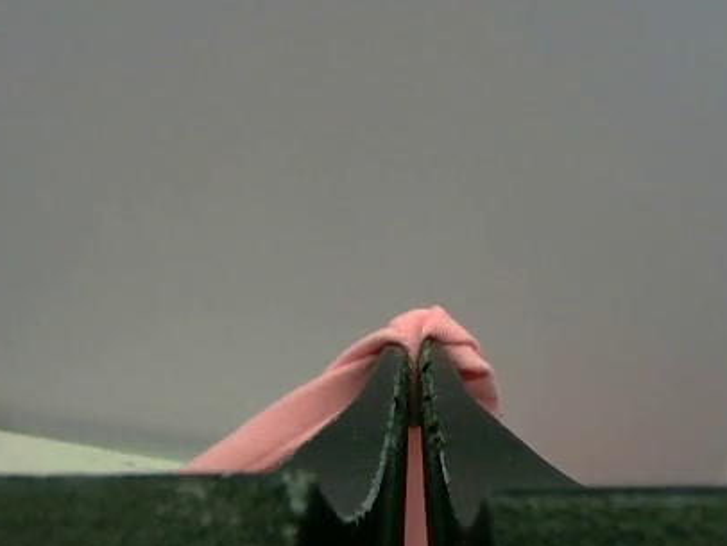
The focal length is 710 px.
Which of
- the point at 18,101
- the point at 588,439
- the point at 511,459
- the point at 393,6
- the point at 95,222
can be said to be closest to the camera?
the point at 511,459

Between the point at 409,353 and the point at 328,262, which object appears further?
the point at 328,262

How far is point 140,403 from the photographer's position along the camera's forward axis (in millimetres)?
906

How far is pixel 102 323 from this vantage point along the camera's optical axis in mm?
840

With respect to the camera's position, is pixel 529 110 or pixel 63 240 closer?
pixel 529 110

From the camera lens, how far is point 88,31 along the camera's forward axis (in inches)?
25.26

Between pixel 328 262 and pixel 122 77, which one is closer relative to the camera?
pixel 122 77

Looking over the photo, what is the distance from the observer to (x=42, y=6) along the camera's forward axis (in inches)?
25.03

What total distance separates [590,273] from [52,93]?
1.801 feet

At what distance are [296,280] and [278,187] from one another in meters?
0.111

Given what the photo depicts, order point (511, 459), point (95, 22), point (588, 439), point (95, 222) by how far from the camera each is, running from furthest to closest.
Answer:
point (588, 439), point (95, 222), point (95, 22), point (511, 459)

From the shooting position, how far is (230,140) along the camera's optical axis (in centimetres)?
68.0

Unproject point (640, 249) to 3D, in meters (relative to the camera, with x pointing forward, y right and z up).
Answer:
(0.673, 0.272, 0.023)

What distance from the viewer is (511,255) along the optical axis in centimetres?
70.0

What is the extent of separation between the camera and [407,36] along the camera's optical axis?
59.5 centimetres

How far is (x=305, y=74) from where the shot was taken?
630 millimetres

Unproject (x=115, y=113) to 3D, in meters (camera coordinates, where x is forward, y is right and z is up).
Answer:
(0.684, -0.234, 0.152)

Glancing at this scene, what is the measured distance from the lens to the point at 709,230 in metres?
0.649

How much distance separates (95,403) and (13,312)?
0.501 ft

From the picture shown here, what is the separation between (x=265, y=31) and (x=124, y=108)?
164mm

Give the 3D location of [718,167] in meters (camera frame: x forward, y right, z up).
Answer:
(0.613, 0.324, 0.096)

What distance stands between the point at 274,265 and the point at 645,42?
1.382ft

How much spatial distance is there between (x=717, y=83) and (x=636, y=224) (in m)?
0.150
